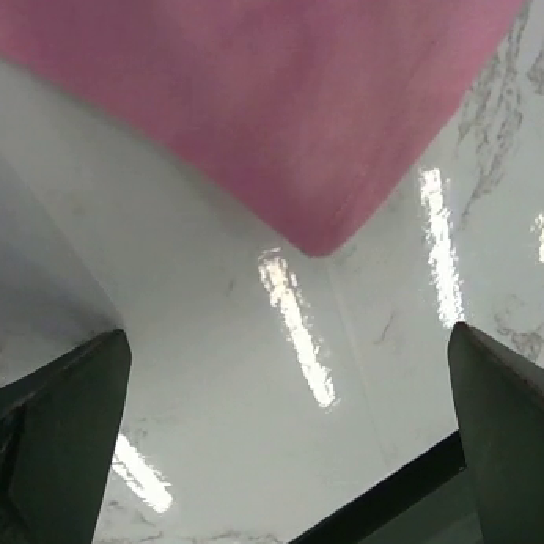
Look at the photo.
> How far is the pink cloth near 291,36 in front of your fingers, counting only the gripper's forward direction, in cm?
4.2 cm in the pointing direction.
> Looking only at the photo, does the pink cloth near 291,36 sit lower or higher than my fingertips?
In the photo, the pink cloth near 291,36 appears higher than the fingertips.
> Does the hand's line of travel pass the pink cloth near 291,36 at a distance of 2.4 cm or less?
no
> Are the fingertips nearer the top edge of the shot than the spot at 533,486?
Yes.
